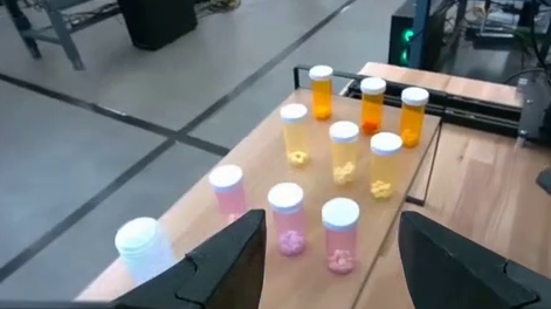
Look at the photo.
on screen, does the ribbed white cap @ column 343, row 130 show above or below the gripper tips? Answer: above
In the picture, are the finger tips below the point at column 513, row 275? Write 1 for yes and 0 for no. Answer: 0
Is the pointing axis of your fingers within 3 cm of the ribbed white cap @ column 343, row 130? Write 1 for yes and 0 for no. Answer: 0
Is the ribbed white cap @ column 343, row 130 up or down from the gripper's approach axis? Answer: down
